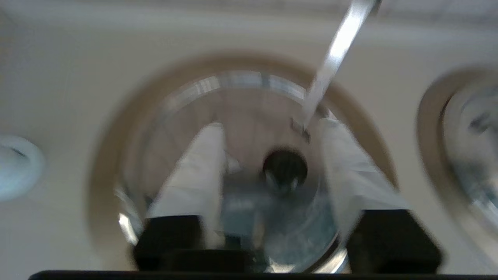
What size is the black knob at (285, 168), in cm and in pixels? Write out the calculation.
True size ≈ 4.4 cm
Opposite edges: (264, 161), (306, 176)
Apparent size = √((306 - 264)² + (176 - 161)²) = 45 px
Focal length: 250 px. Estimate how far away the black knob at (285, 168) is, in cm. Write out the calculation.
Depth = focal length · true size / apparent size = 250 · 4.4 / 45 = 24.4 cm
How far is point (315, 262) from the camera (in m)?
0.234
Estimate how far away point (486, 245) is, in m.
0.259
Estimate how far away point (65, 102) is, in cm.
28.6
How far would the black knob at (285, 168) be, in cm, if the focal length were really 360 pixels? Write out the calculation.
Depth = focal length · true size / apparent size = 360 · 4.4 / 45 = 35.2 cm
